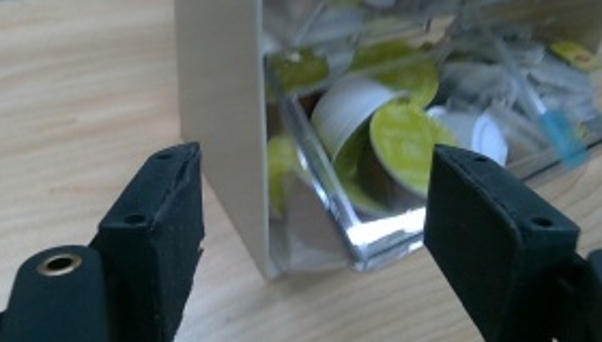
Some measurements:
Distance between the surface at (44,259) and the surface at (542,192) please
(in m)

0.337 m.

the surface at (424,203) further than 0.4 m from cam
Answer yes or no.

No.

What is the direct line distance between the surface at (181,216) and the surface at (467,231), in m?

0.052 m.

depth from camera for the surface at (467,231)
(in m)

0.087 m.

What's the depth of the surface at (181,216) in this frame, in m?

0.083 m.

